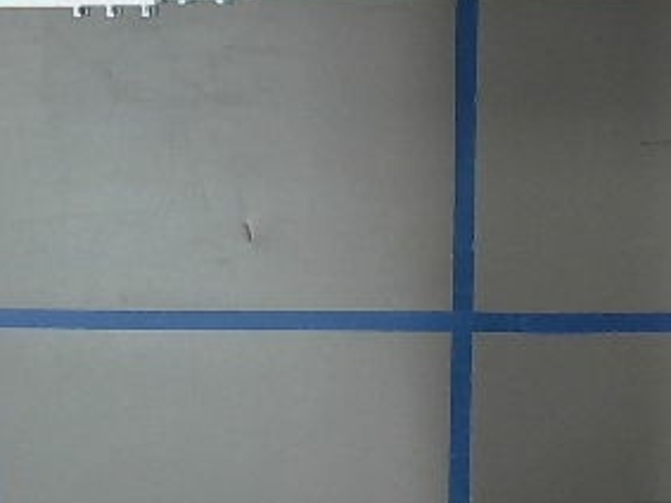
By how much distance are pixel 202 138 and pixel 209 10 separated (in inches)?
2.42

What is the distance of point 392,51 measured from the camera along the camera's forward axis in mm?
512

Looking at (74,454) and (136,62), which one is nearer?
(136,62)

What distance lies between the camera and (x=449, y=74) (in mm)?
515

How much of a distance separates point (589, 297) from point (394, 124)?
12.4 centimetres

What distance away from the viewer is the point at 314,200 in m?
0.530

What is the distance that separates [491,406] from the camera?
21.94 inches

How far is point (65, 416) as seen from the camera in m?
0.556

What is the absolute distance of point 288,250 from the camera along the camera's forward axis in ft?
1.757

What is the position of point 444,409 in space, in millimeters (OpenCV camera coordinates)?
(52, 76, 557)

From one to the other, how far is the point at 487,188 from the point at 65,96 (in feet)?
0.675

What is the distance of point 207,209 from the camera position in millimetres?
530

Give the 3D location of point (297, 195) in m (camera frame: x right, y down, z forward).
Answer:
(-0.018, -0.027, 0.529)

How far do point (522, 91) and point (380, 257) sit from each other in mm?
103

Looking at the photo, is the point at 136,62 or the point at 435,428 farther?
the point at 435,428

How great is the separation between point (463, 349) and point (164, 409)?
0.493ft

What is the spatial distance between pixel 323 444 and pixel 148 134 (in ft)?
0.582

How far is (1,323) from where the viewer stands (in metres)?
0.543

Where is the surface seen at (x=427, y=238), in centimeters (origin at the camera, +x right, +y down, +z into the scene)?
(4.4, -0.7, 53.5)

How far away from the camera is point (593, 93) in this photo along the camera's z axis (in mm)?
519
